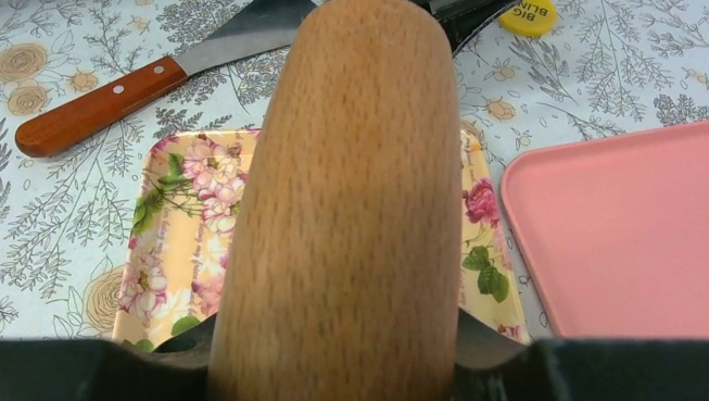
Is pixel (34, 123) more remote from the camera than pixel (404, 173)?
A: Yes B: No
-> A: Yes
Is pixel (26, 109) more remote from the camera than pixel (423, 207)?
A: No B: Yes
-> B: Yes
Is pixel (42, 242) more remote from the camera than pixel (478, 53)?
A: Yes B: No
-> B: No
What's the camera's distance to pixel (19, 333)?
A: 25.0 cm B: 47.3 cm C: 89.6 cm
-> A: 25.0 cm
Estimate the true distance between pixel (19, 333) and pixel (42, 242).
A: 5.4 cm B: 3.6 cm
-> A: 5.4 cm
